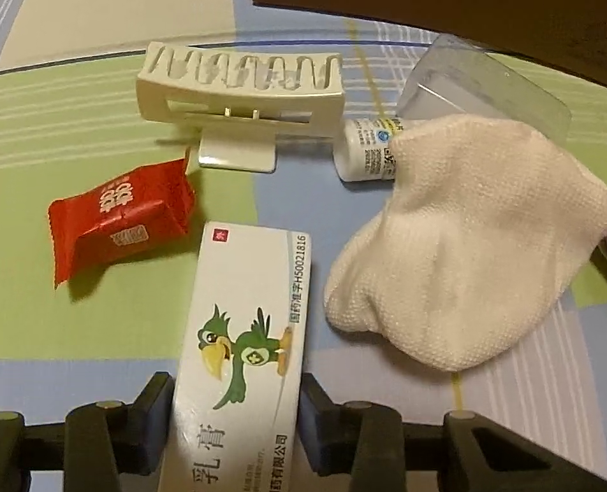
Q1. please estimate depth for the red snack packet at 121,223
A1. 16cm

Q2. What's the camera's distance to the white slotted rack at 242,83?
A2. 18cm

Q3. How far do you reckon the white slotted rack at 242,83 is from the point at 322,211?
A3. 6cm

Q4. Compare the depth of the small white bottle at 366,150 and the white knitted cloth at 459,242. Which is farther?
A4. The small white bottle

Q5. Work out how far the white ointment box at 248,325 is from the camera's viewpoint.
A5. 15cm

